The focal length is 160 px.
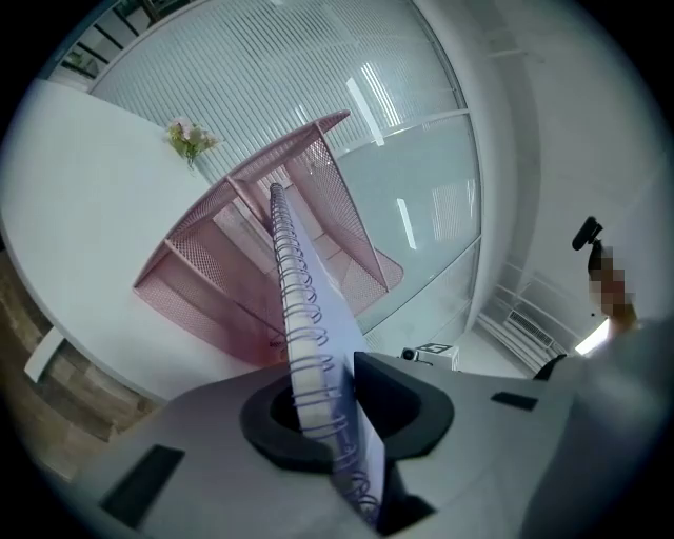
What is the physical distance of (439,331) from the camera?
1754 millimetres

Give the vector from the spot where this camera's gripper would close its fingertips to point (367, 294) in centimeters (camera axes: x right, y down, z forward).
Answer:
(3.8, -1.6, 14.5)

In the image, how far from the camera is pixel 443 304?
1475 mm

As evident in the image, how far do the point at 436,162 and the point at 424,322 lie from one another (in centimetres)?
140.0

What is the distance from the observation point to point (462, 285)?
150.0 cm

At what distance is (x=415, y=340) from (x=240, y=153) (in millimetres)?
2016

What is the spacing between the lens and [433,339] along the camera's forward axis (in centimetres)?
179.5

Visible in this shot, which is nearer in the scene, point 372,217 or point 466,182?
point 372,217

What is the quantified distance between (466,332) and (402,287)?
8.125 ft

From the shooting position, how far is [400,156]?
660 mm

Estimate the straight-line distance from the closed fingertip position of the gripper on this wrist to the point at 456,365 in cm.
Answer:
21.5

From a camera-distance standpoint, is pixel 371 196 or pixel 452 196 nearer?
pixel 371 196

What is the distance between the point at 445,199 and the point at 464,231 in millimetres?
435

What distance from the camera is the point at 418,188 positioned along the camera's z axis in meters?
0.779

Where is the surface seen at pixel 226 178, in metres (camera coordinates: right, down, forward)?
(-0.087, -0.073, 0.099)

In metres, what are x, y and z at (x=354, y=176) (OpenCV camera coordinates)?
(0.068, -0.419, 0.637)

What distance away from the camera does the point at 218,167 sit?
433mm

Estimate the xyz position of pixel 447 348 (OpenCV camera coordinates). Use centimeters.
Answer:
(17.6, 12.7, 21.5)

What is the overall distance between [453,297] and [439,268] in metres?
0.620

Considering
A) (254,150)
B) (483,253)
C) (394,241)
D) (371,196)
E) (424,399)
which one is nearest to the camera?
(424,399)

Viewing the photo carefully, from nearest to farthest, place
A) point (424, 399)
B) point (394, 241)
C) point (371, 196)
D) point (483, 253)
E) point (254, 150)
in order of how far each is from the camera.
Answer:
point (424, 399), point (254, 150), point (371, 196), point (394, 241), point (483, 253)

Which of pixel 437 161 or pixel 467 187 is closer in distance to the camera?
pixel 437 161

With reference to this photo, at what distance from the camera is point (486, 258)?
1.439m

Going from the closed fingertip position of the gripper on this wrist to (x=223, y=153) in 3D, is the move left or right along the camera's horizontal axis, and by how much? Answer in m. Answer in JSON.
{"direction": "left", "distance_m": 0.421}

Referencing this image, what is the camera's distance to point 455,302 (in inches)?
62.44

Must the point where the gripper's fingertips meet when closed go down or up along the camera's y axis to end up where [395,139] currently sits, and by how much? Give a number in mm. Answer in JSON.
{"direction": "up", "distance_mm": 691}

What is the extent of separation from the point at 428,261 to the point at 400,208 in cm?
49.5
